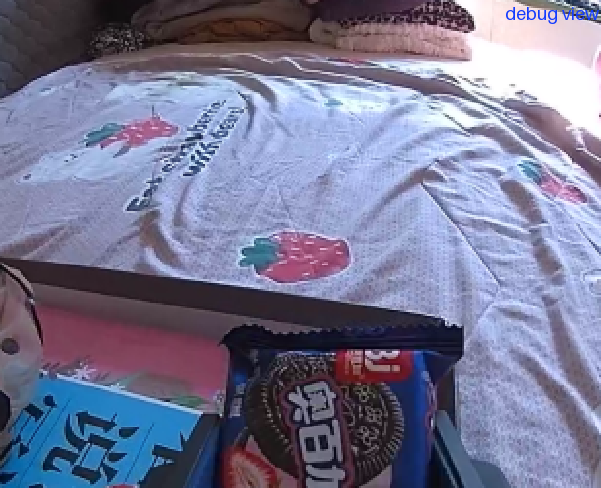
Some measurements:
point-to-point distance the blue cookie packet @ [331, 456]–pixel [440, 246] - 24.8 cm
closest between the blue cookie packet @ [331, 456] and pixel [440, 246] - The blue cookie packet @ [331, 456]
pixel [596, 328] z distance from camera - 24.5 cm
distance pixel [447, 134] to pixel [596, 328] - 29.1 cm
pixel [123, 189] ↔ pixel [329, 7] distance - 77.6 cm
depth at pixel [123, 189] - 38.8 cm
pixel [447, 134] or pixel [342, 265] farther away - Pixel [447, 134]
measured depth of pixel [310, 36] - 104.0 cm
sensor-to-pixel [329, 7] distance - 95.0 cm
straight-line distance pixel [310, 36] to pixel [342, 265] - 90.3 cm
